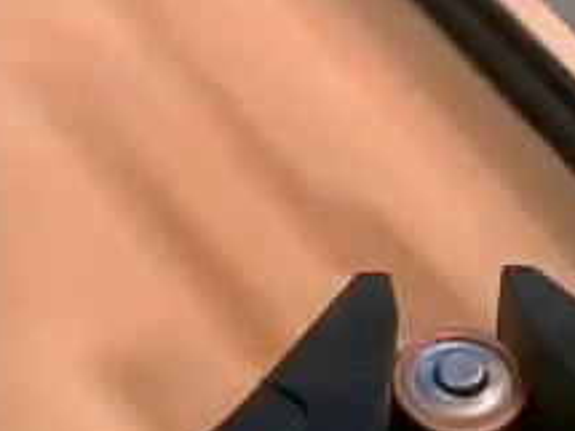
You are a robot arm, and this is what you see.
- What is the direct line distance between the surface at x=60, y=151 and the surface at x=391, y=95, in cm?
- 12.8 cm.
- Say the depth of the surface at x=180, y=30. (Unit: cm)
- 35.0 cm.
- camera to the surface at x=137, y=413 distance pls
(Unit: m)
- 0.303 m.
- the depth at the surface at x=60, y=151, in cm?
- 33.4 cm.
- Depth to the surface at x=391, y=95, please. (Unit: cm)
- 33.9 cm.
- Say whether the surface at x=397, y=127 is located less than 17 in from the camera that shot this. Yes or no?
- Yes.
